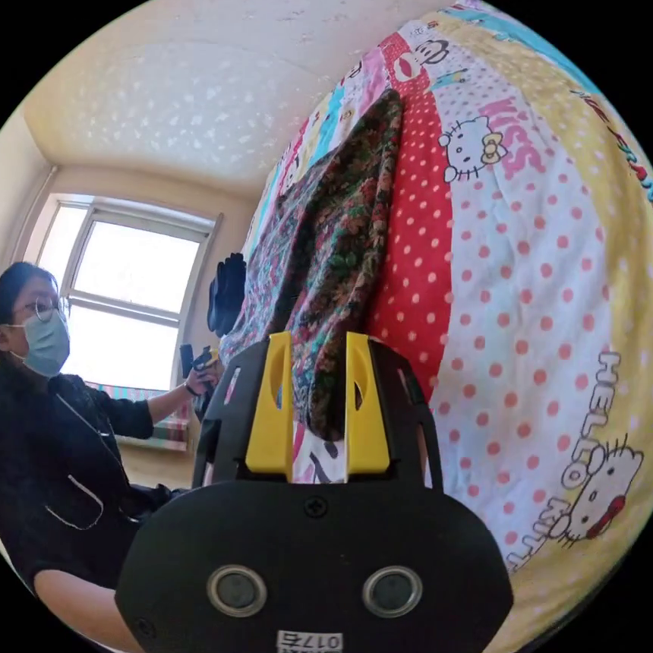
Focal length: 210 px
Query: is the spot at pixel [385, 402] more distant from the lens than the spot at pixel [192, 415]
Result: No.
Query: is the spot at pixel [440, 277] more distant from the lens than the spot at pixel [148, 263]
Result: No.
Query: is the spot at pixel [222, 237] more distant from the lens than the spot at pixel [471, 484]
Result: Yes.
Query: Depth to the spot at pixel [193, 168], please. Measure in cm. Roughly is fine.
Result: 120 cm.
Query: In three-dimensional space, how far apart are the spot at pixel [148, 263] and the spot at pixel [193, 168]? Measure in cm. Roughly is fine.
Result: 87 cm.
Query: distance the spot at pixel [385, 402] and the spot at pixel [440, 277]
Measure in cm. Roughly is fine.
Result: 11 cm.
